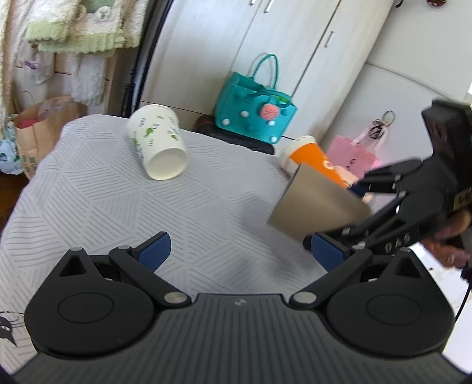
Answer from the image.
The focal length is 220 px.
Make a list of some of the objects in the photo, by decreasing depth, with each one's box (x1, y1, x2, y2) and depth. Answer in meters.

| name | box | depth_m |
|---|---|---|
| pink bag | [326, 111, 394, 179] | 0.951 |
| white wardrobe | [141, 0, 393, 140] | 0.886 |
| teal handbag | [215, 54, 297, 144] | 0.804 |
| orange paper cup | [279, 136, 347, 188] | 0.372 |
| white paper cup | [127, 105, 187, 180] | 0.240 |
| brown paper bag | [267, 163, 371, 242] | 0.197 |

